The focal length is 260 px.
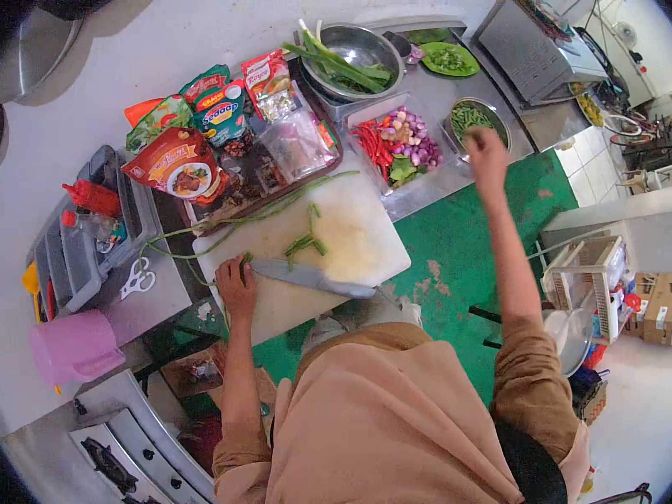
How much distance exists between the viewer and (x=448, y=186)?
0.61 metres

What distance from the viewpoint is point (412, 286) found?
1.40 metres

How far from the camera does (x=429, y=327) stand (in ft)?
4.71

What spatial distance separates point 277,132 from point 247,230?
242 millimetres

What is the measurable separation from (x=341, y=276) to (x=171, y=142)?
1.410 feet

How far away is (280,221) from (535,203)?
68.12 inches

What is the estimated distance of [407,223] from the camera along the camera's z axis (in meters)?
1.40

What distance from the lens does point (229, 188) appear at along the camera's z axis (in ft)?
1.86

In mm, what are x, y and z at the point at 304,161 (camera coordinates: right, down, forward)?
(-72, -206, 561)

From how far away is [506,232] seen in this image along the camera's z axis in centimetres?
35.4

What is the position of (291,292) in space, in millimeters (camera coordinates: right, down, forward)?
(-97, 86, 547)

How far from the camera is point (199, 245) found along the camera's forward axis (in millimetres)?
552

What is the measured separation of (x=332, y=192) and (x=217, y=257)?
30.3 cm

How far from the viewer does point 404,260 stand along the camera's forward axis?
0.57m

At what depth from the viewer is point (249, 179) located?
0.57 meters

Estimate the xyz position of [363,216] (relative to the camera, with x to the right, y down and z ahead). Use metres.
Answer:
(0.061, -0.079, 0.575)
